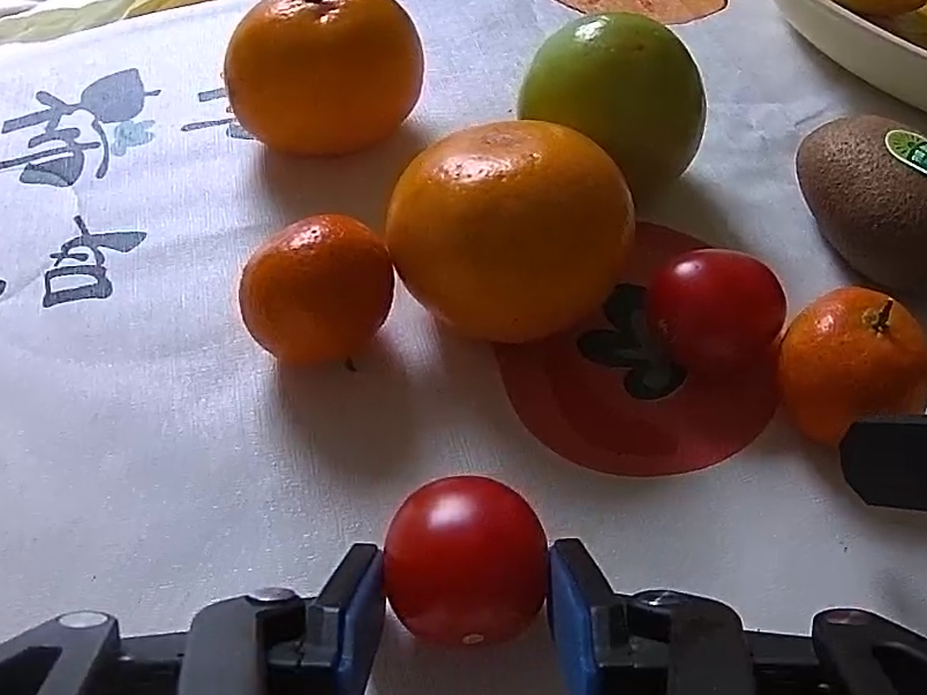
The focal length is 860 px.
From the viewpoint of someone looking back toward the camera, is the kiwi on their right or left?
Options: right | left
left

Turn the image upside down: which of the orange at pixel (512,223) or the green apple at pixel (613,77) would now appear lower?
Options: the orange | the green apple
the green apple

If the right half of the photo were blacked out, could you still see the kiwi?
Options: yes | no
no

On which side should I place a label so it stays clear of the green apple, left or right?
Options: right | left
left

